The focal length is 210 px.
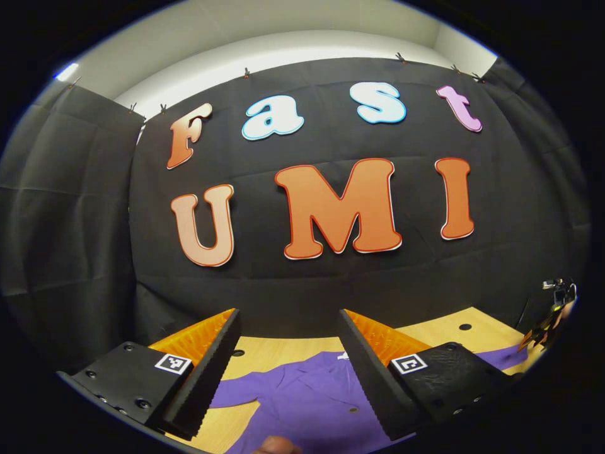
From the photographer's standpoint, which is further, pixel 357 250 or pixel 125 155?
pixel 125 155

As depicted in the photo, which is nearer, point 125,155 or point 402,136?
point 402,136

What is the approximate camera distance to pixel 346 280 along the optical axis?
660 mm

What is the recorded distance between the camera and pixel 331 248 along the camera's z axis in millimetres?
658

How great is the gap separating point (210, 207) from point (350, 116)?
0.690 m

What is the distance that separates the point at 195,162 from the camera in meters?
0.791

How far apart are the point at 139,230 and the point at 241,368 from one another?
37.13 inches

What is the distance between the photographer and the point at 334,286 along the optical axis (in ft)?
2.204

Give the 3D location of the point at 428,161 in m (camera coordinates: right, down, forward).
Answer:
(0.457, -0.267, 0.585)

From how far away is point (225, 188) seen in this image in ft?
2.414

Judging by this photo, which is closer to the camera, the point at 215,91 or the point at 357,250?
the point at 357,250

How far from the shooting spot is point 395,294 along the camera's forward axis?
62.1 centimetres

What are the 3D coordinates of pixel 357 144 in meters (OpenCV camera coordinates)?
(0.199, -0.329, 0.642)

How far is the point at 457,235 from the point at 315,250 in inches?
20.71

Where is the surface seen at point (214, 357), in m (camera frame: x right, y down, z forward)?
(-0.045, 0.079, 0.078)

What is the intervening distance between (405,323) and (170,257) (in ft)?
3.564

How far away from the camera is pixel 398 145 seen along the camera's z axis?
1.996 ft

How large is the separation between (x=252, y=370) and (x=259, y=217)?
2.120 feet

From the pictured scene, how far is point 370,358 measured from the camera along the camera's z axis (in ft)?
0.252

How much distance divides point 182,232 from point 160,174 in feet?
1.331

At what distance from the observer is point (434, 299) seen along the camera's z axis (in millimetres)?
596
